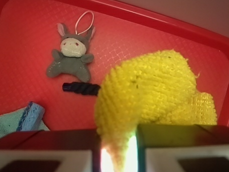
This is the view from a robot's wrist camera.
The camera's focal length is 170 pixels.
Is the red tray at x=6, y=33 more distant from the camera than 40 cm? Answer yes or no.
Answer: No.
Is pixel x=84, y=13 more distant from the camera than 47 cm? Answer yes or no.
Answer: No.
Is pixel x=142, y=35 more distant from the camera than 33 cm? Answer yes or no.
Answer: No.
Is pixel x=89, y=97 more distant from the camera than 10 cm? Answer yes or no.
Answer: Yes.
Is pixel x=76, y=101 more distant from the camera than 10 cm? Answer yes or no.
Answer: Yes.
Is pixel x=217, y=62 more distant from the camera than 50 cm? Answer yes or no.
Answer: No.
